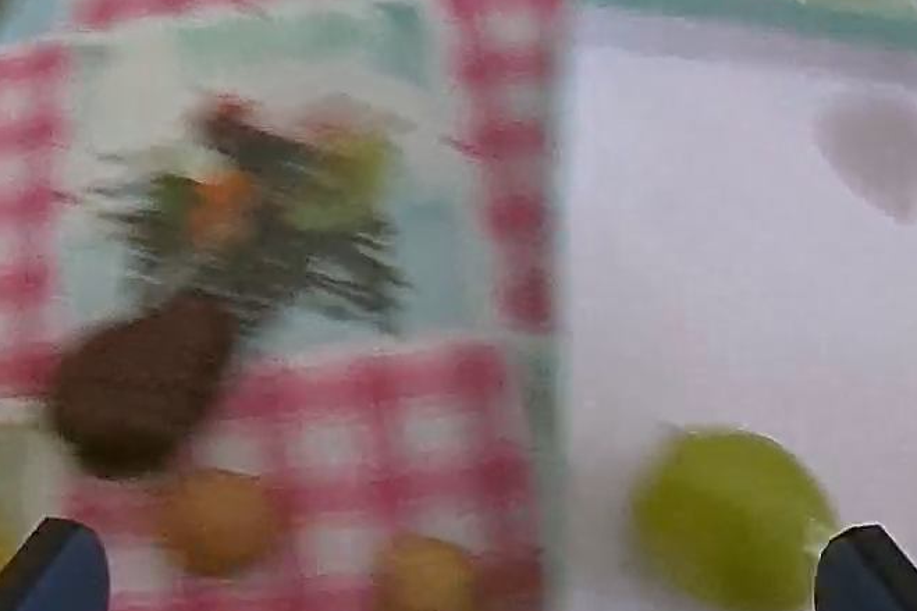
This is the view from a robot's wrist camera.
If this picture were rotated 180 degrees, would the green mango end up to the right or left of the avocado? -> Left
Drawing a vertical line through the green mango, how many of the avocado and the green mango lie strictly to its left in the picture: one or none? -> One
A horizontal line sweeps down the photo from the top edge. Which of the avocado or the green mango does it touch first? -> The avocado
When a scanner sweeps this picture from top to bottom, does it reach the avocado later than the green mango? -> No
